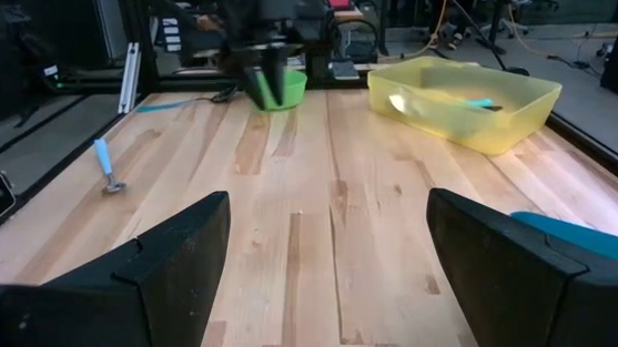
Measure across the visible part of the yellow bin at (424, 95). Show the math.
Physical span ≈ 26.9 cm
Edges: (369, 86), (543, 122)
Span in pixels = √((543 − 369)² + (122 − 86)²) = 178 px
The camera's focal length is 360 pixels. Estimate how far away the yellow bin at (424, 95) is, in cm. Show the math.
Distance = focal length × physical span / span in pixels = 360 × 26.9 / 178 = 54.4 cm
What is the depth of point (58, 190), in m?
0.45
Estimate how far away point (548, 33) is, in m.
4.36
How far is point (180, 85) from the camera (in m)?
0.77
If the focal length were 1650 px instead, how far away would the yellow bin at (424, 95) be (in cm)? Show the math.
Distance = focal length × physical span / span in pixels = 1650 × 26.9 / 178 = 249.4 cm
